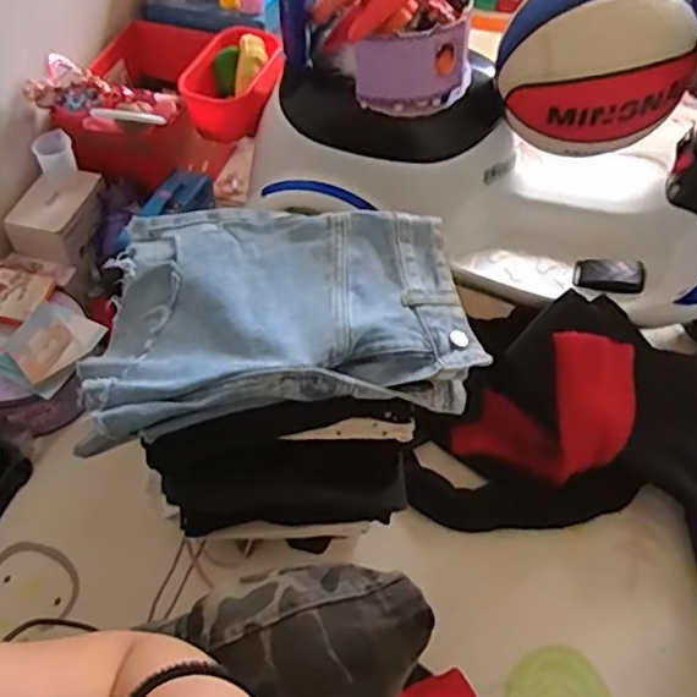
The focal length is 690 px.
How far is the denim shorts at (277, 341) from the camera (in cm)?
66.5
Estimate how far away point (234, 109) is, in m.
0.974
